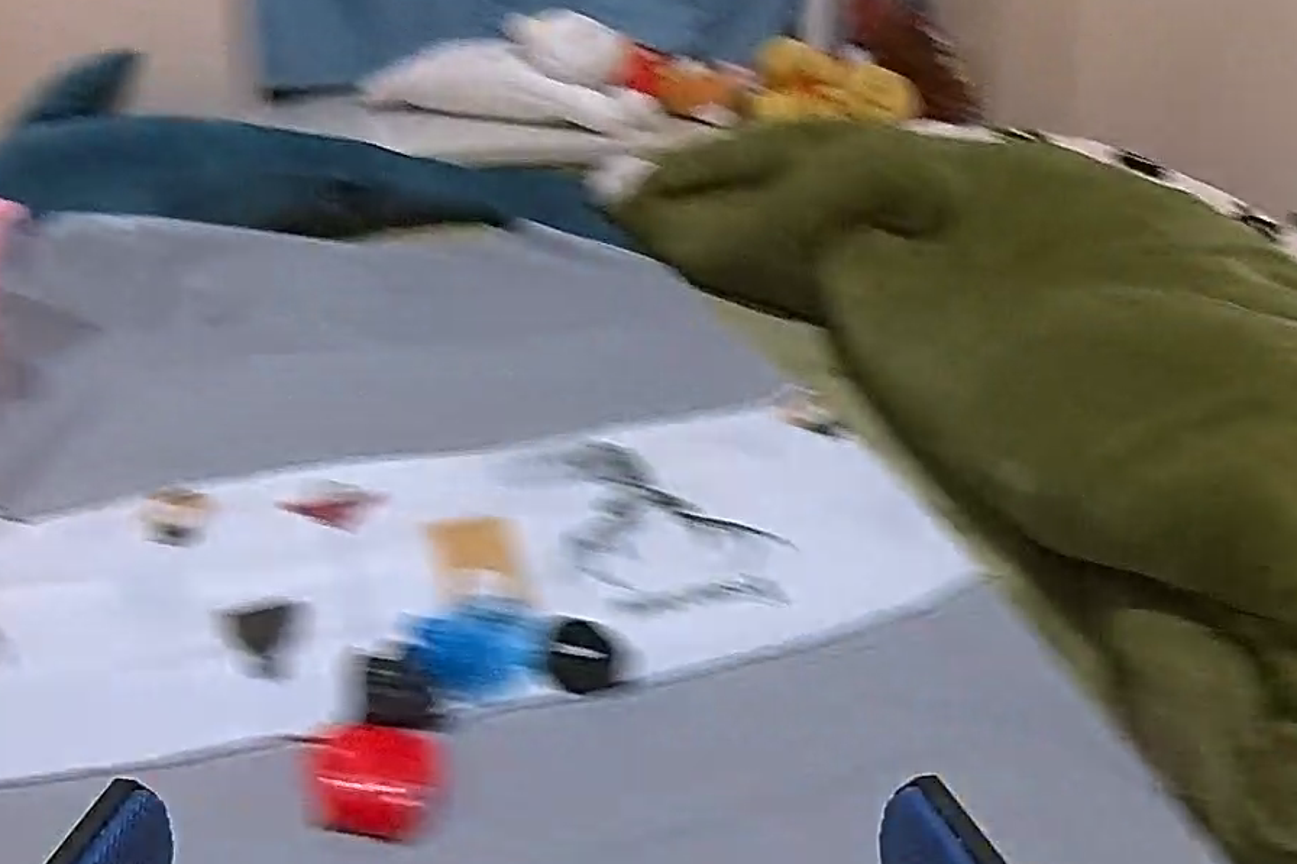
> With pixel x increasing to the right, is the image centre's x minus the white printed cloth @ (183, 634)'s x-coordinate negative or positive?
Positive
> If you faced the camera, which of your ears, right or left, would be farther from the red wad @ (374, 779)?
Left
